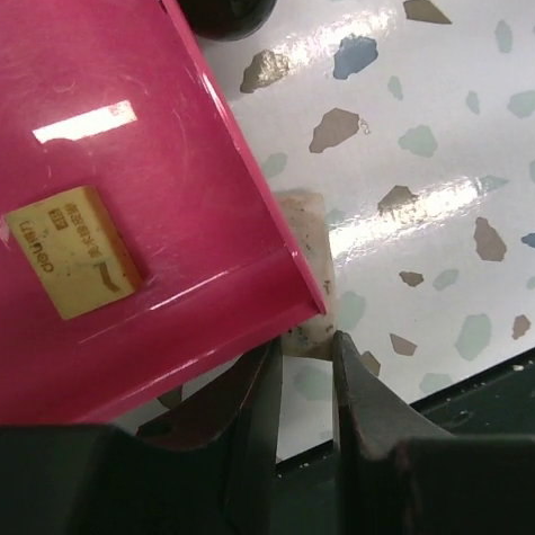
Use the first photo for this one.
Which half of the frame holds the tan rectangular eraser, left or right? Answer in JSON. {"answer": "left"}
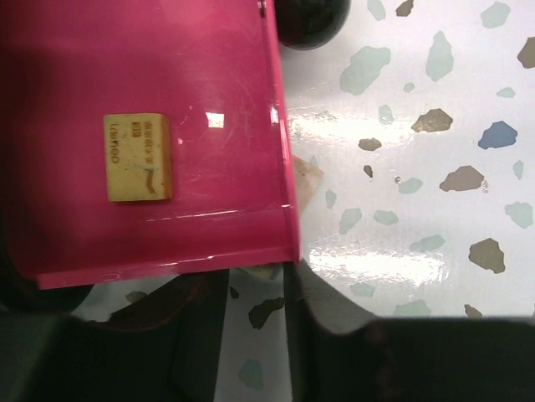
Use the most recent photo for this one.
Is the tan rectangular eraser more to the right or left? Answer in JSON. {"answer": "left"}
